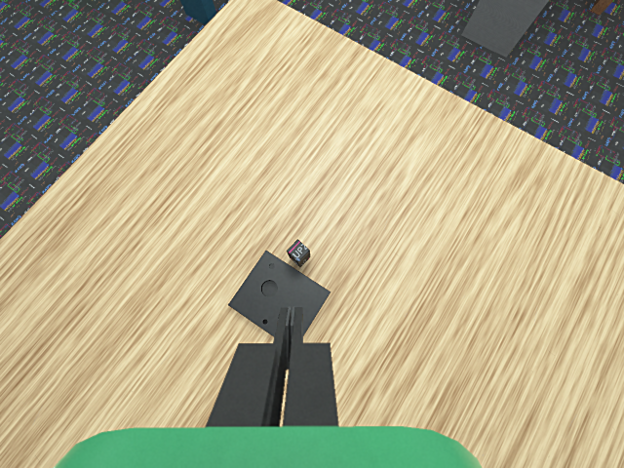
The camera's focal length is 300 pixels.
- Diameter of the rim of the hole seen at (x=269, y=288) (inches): 0.9 inches
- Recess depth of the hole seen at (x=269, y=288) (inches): 0.3 inches
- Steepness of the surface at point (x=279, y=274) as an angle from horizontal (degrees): 1°
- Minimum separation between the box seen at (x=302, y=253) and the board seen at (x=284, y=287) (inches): 0.2 inches
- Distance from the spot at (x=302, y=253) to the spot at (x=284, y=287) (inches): 2.4 inches
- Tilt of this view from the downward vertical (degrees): 15°
